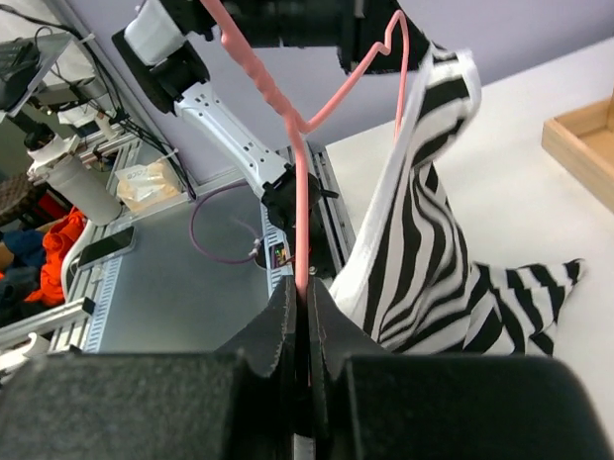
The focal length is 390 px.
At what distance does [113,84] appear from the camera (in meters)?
0.76

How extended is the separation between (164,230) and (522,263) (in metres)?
0.71

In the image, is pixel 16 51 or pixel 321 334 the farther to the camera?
pixel 16 51

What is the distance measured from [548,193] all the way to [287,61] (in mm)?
536

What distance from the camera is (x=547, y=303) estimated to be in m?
0.49

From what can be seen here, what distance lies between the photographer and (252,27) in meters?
0.34

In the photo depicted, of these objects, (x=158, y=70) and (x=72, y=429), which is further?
(x=158, y=70)

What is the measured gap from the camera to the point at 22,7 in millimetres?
671

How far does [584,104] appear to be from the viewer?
0.70 metres

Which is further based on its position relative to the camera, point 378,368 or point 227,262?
point 227,262

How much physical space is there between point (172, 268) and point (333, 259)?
1.131 ft

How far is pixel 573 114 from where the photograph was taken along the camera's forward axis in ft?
2.03

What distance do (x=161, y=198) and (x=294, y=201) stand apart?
1.629ft

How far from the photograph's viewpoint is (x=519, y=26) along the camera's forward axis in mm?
799

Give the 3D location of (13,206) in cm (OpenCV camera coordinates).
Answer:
(-129.5, -10.5, 169.3)

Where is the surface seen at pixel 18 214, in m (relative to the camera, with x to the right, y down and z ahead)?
(-1.286, -0.070, 1.710)

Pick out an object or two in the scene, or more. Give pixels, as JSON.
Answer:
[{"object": "pink hanger wire", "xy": [298, 169]}]

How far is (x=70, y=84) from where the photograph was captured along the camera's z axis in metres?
0.78
